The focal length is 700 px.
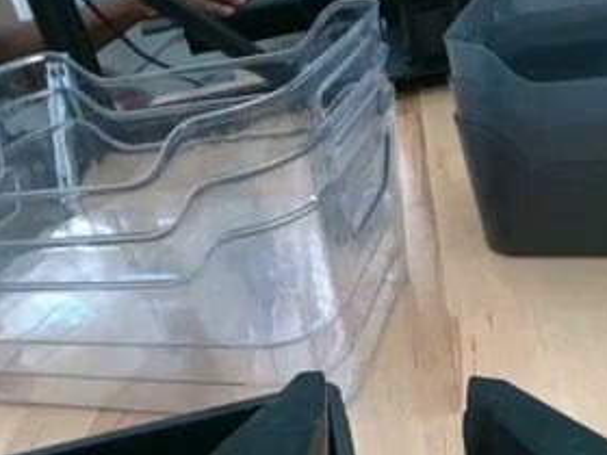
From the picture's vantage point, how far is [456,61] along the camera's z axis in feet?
1.201

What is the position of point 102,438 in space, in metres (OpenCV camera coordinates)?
(-0.067, 0.072, 0.236)

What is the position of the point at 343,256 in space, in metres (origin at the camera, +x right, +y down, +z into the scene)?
(0.018, 0.013, 0.306)

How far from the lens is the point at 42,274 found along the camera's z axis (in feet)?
1.018

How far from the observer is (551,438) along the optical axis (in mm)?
77

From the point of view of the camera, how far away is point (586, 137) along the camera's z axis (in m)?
0.341

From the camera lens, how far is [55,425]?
1.165 feet

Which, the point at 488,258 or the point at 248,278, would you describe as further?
the point at 488,258

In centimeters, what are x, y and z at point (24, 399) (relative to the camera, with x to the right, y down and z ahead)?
(-14.8, 9.2, 37.6)

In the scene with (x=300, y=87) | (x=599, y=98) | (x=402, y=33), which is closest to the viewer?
(x=300, y=87)

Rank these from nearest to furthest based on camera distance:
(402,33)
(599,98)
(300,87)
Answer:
1. (300,87)
2. (599,98)
3. (402,33)

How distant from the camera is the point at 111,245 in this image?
0.286 metres

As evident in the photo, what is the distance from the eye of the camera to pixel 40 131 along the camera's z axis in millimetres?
490

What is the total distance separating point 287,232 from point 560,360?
0.143m

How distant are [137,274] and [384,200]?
0.436 feet

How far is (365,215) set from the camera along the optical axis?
330 millimetres

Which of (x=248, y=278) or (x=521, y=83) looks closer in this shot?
(x=248, y=278)

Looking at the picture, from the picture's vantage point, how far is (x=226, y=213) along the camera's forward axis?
10.41 inches

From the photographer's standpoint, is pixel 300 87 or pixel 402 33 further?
pixel 402 33

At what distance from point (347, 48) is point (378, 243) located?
0.103 metres

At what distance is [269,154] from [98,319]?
0.382 ft

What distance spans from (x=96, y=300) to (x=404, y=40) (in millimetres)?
497
